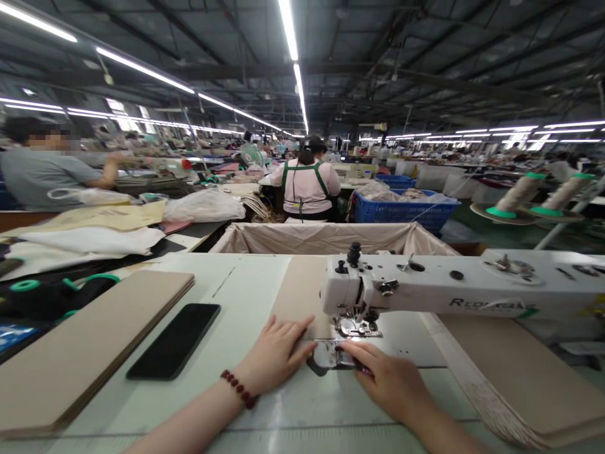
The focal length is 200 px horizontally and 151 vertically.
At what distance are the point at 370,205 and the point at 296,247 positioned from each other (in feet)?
2.287

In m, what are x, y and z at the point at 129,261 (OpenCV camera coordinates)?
(-0.552, 0.146, 0.704)

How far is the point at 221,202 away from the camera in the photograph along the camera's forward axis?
103.3cm

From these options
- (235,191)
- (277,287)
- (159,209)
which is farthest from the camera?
(235,191)

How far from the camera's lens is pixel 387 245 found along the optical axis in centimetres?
108.6

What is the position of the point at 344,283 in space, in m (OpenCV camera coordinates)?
(0.058, 0.103, 0.270)

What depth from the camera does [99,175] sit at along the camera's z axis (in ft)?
4.978

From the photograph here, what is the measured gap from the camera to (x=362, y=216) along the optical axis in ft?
4.945

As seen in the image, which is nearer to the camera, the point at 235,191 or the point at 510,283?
the point at 510,283

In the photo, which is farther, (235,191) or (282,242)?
(235,191)

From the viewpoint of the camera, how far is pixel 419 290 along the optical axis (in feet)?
0.845

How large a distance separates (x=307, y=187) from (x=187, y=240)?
2.858 ft

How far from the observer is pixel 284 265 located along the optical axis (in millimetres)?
598

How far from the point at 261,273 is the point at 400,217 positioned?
1189mm

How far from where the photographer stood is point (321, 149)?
54.21 inches

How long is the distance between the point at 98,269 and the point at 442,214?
181.1cm

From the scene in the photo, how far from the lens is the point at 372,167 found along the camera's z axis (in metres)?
1.728

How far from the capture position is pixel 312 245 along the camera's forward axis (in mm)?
1039

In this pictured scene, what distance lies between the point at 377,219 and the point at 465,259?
3.773 ft

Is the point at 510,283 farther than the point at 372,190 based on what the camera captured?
No

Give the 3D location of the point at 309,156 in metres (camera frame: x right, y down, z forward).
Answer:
(0.047, -0.611, 1.315)

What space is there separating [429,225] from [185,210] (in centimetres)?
159.3

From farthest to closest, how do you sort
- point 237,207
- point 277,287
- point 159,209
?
point 237,207 > point 159,209 > point 277,287
